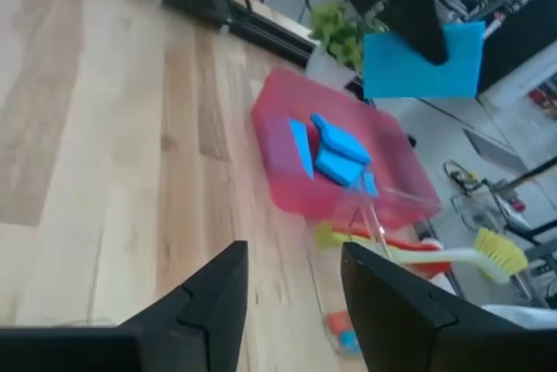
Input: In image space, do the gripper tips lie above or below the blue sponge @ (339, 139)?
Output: Below
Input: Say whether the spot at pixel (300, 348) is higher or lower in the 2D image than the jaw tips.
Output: Lower
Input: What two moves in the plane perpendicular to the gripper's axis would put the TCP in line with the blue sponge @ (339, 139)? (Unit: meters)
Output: 0.107 meters right, 0.047 meters down
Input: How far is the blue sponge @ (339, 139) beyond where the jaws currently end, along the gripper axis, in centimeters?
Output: About 42.3 centimeters
